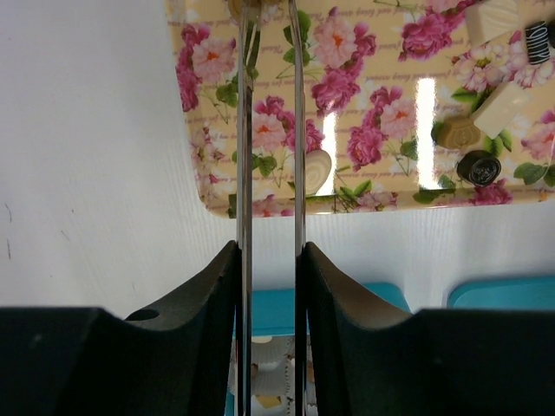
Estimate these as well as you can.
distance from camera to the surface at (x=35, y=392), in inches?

1.2

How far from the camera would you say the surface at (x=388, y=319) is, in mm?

67

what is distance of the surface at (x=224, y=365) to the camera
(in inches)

3.5

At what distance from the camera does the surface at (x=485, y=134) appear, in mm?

262

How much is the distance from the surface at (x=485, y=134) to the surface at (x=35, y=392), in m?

0.305

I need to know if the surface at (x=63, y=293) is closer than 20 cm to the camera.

No.

